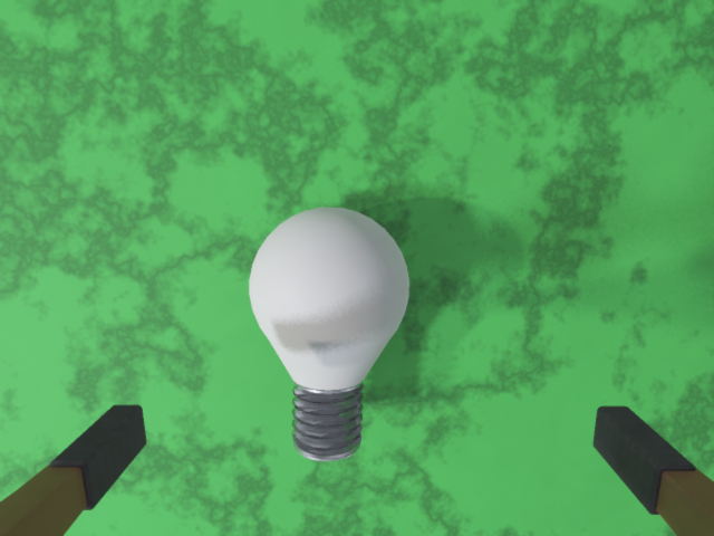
1. does the bulb located at x=328, y=317 exceed 260 mm in distance from the camera
Answer yes or no.
No
2. Camera-to-spot at pixel x=54, y=219 range? Report lengths in mm.
165 mm
3. depth from camera for the spot at pixel x=498, y=495
Report lengths in mm.
194 mm
4. Depth of the spot at pixel x=514, y=438 from the viewer? Report lengths in mm.
191 mm
